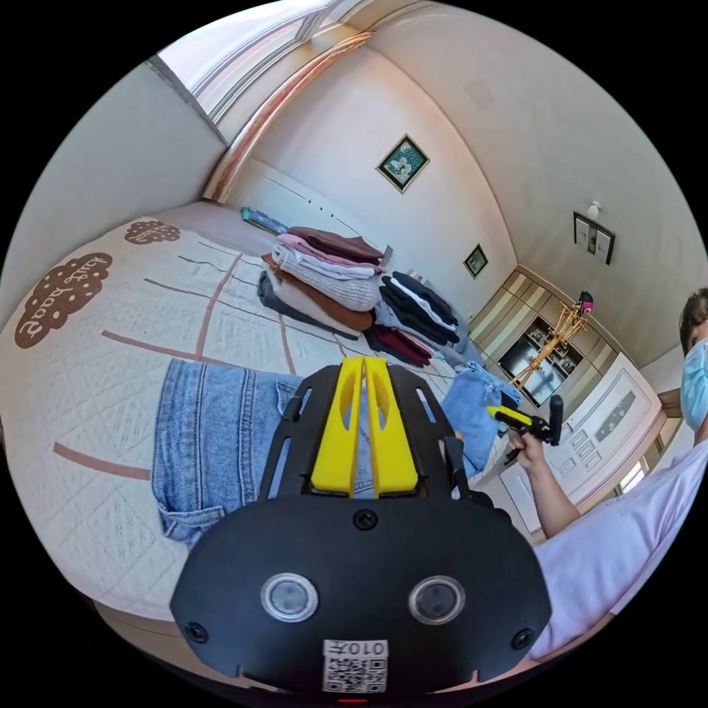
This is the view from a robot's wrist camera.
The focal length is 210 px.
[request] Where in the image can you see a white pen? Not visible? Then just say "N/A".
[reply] N/A
[request] Point to any jeans. Not visible? Then just say "N/A".
[reply] 214,435
